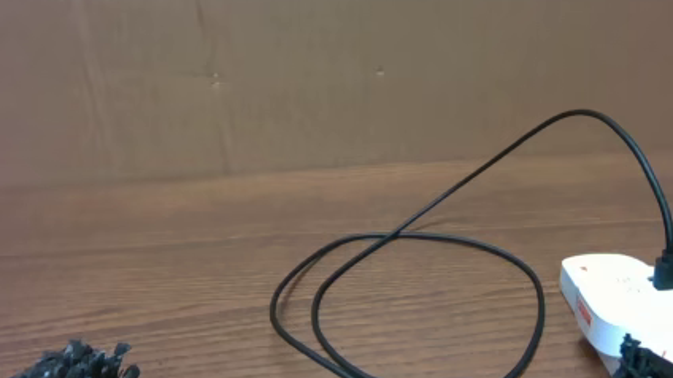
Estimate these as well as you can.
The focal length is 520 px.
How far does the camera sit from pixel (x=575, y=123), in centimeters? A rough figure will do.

About 59 cm from the camera.

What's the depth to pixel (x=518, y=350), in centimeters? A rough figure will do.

I'd say 34 cm.

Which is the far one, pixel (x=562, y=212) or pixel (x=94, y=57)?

Farther: pixel (x=94, y=57)

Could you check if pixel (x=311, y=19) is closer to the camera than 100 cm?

Yes.

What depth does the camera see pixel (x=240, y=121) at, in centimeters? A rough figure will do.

Roughly 62 cm.

